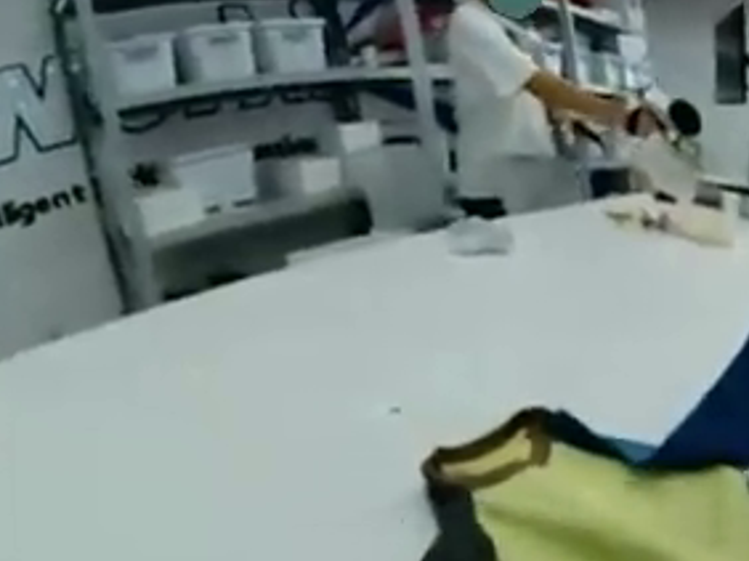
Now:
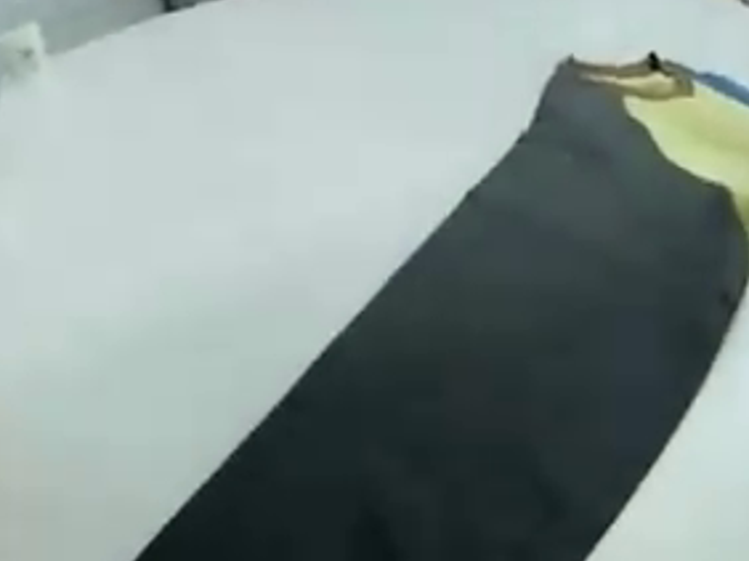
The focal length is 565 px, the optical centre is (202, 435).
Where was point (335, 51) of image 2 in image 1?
[236, 438]
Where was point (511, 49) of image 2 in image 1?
[388, 426]
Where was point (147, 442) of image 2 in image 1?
out of view
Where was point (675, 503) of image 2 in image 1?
out of view
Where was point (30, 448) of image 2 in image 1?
out of view
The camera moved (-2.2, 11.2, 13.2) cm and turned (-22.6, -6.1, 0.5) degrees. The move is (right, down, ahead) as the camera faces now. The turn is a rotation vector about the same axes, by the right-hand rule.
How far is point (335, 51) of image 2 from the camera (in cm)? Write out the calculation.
Same point in image 1: (236, 438)
Lens distortion: too large to triangulate
Estimated depth ≈ 39.6 cm
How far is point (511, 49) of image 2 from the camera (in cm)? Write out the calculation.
Same point in image 1: (388, 426)
Lens distortion: too large to triangulate
Estimated depth ≈ 33.8 cm
